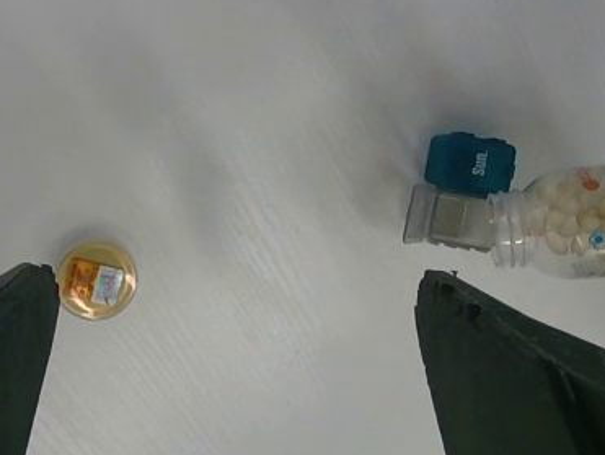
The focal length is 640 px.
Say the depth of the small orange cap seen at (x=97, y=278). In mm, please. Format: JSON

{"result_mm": 300}

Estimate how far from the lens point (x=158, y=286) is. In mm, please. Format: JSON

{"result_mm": 317}

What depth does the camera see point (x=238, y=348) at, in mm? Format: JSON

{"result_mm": 332}

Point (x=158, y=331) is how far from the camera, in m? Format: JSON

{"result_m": 0.32}

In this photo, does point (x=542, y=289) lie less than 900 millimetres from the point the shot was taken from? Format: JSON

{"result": true}

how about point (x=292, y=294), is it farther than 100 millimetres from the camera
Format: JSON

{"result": true}

